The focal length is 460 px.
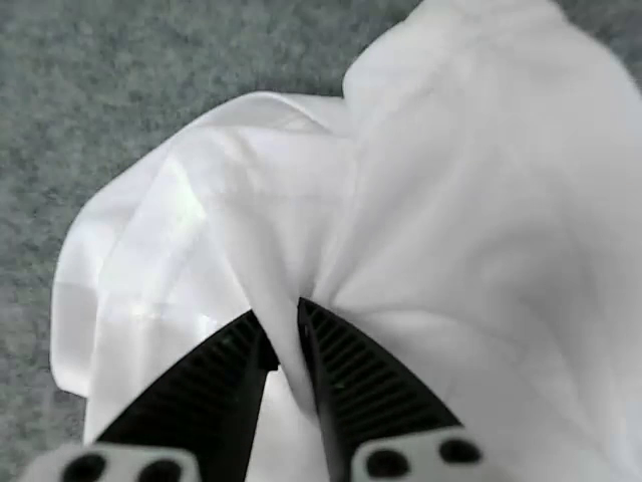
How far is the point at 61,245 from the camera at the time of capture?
0.141 metres

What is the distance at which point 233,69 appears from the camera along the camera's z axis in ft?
0.427

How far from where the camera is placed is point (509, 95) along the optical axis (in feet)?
0.429

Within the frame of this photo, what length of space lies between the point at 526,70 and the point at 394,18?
0.132 feet

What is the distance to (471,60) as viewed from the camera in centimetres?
13.1

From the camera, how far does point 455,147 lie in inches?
5.24

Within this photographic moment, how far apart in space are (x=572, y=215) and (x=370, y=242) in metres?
0.058

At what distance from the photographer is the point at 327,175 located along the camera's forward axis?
0.446 feet

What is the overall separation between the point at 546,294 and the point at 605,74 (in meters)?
0.064

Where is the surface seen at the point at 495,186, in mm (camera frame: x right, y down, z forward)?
(54, -15, 134)

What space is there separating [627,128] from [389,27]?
0.072 metres

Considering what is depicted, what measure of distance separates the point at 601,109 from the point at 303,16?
8.7 cm

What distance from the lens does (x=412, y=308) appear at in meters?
0.139

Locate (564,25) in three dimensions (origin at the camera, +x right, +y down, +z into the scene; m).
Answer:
(0.072, -0.060, 0.130)

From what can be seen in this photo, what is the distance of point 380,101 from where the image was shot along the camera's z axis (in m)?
0.133

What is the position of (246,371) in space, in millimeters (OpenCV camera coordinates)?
(-16, 33, 113)

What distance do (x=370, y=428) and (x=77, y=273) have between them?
0.103m

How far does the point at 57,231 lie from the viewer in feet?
0.457
